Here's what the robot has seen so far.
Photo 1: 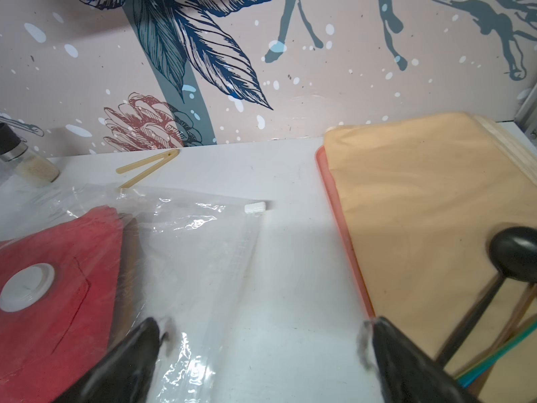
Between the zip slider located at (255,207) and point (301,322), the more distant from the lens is the zip slider located at (255,207).
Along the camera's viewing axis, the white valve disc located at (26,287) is 9.9 inches out.
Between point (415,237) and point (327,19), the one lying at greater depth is point (327,19).
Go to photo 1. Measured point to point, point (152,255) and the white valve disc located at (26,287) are 5.3 inches apart.
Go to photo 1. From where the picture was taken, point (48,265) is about 10.8 inches away.
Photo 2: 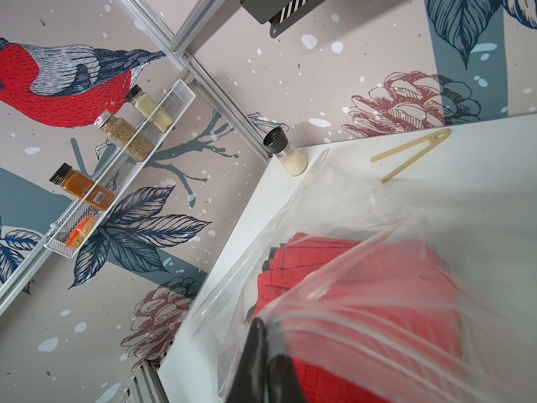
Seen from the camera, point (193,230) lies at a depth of 28.5 inches.
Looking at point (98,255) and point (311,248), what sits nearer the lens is point (311,248).
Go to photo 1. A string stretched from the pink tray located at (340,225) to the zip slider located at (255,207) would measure 5.1 inches.
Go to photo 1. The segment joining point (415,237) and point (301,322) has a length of 6.6 inches.
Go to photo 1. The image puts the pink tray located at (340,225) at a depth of 12.3 inches.
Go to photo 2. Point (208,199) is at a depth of 29.7 inches.
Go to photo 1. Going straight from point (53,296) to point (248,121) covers 16.0 inches.
